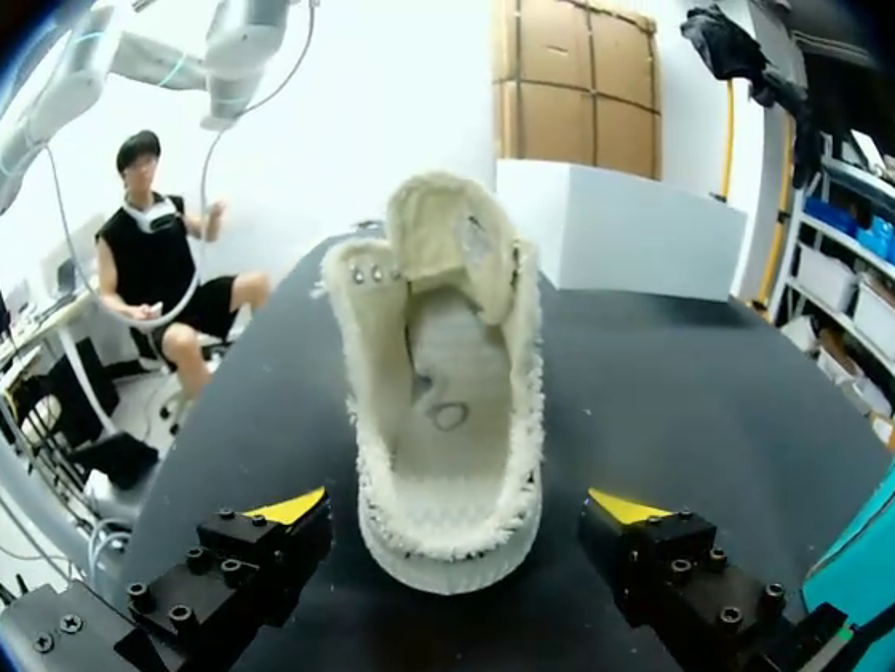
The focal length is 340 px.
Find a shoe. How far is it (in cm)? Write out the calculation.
Position in the image: (443, 504)
Edges: (350, 398), (541, 368)
Apparent size = sqrt((541 - 350)**2 + (398 - 368)**2) = 193 px
Real size ~ 7.6 cm
Distance from the camera = focal length * real size / apparent size = 340 * 7.6 / 193 = 13.4 cm
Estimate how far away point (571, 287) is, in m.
0.359
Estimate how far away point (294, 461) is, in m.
0.168
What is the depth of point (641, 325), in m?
0.298
